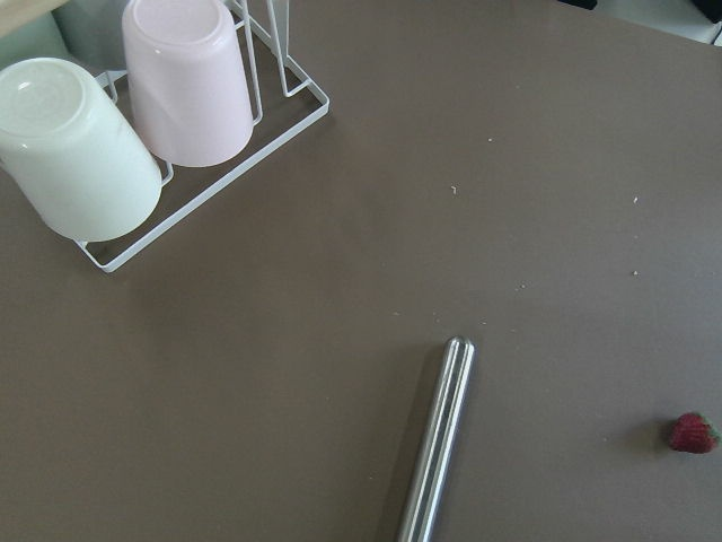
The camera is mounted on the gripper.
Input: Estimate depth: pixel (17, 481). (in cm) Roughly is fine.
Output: 35 cm
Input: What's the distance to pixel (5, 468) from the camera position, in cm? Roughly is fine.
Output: 35 cm
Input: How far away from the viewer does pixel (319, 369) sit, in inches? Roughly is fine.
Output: 16 in
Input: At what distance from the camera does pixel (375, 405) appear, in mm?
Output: 399 mm
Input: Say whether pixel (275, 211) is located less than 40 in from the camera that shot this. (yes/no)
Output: yes
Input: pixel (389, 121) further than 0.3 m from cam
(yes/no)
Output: yes
